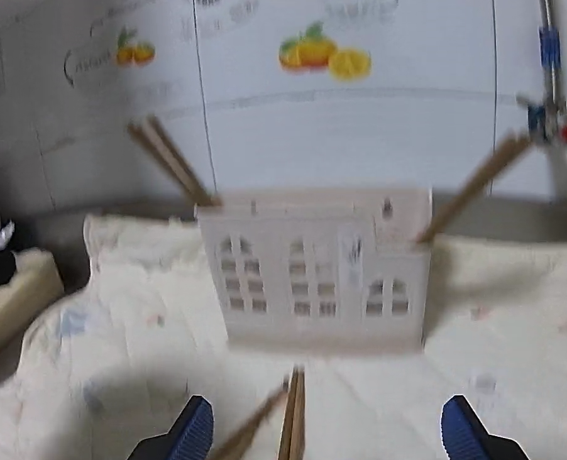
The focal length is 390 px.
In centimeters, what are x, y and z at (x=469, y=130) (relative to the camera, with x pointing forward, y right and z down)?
(37.5, 19.5, -11.5)

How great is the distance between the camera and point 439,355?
0.319 metres

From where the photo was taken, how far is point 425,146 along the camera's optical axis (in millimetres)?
398

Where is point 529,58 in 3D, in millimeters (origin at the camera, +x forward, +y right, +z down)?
(321, 248, -196)

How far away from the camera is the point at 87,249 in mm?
561

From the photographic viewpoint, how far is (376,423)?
0.848ft

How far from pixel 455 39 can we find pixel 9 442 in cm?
59.9

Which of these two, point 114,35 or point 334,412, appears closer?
point 334,412

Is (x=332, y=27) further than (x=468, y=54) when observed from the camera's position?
Yes

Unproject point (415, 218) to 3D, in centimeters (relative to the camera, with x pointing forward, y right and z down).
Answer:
(33.1, 11.6, -1.3)

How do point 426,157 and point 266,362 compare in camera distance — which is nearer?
point 266,362

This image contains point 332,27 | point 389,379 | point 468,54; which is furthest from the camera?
point 332,27

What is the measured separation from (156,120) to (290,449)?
421 mm

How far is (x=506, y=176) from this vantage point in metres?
0.379

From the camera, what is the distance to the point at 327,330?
33.0 cm

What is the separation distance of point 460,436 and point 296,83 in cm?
39.6

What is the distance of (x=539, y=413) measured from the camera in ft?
0.758

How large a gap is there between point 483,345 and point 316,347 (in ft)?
0.530

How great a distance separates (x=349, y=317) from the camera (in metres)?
0.321

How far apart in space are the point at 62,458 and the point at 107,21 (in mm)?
517

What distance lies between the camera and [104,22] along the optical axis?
17.40 inches

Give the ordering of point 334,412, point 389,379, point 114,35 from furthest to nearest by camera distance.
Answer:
point 114,35
point 389,379
point 334,412

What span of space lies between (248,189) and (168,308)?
0.574 feet
